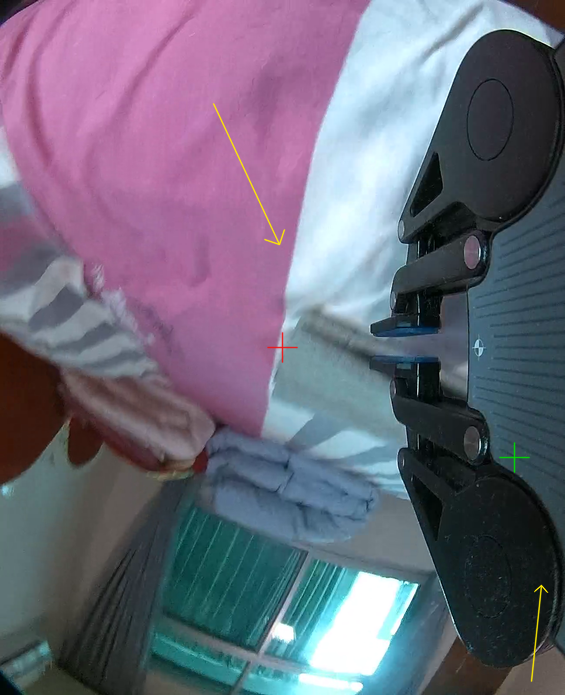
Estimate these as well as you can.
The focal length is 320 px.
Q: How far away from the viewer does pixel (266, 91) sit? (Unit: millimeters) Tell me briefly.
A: Around 78 mm.
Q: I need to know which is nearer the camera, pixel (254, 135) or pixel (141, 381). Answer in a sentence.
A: Pixel (254, 135) is closer to the camera.
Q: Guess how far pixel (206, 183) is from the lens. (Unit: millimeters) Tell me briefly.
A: Depth: 126 mm.
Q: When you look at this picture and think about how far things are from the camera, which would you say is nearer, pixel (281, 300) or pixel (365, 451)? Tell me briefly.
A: Pixel (281, 300), by the look of it.
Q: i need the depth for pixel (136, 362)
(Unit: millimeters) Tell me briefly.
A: Maybe 546 mm.
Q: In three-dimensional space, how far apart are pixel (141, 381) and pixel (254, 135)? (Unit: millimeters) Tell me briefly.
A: Just about 882 mm.
